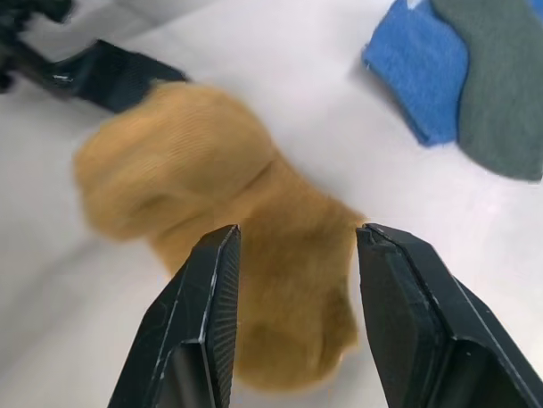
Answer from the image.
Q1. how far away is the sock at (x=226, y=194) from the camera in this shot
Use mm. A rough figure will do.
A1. About 126 millimetres.

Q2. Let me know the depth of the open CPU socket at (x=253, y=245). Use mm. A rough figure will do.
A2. No open CPU socket in this image.

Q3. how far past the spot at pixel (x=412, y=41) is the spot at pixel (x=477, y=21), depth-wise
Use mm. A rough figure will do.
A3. About 33 millimetres.

